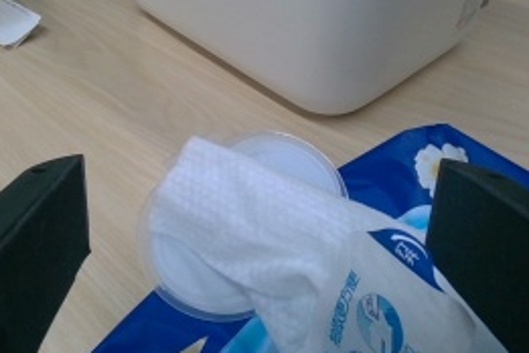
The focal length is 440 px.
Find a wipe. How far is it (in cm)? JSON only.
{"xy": [365, 323], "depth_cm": 11.6}
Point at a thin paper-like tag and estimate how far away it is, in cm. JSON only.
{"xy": [7, 21], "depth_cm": 37.8}
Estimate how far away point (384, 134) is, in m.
0.261
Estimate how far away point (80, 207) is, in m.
0.094
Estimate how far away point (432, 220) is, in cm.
9.7
